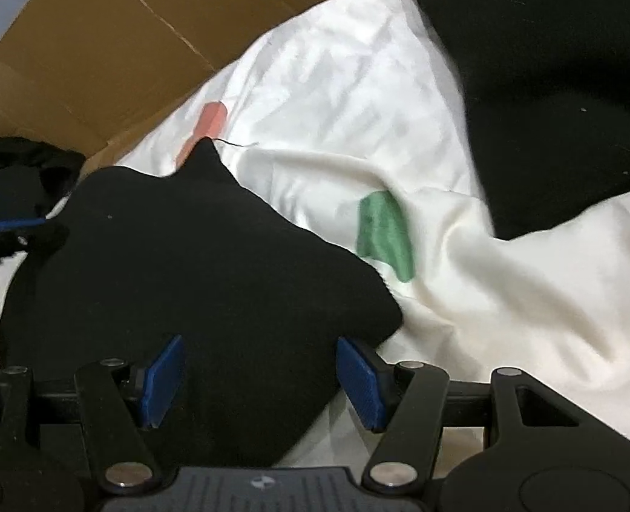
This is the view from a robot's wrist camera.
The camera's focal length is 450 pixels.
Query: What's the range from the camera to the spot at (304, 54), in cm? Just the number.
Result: 32.1
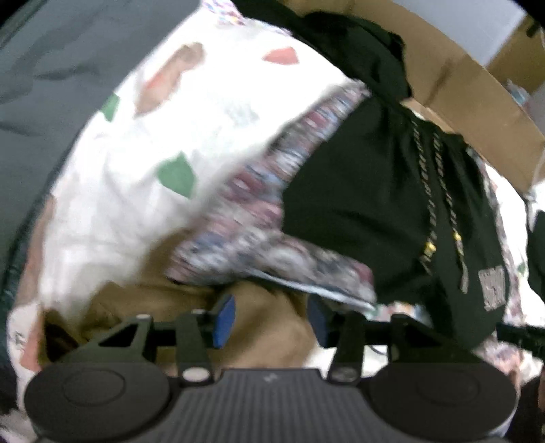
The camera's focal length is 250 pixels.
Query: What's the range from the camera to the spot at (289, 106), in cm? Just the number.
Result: 36.7
